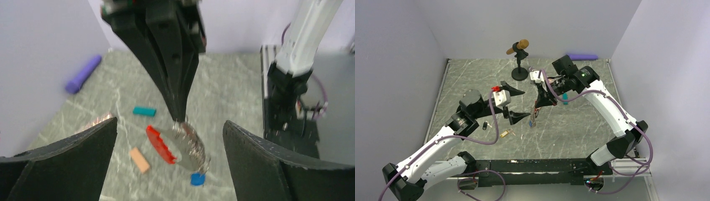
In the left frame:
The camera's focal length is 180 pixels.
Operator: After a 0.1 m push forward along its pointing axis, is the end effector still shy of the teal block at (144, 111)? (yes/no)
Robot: Yes.
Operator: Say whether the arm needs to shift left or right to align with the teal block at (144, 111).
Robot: left
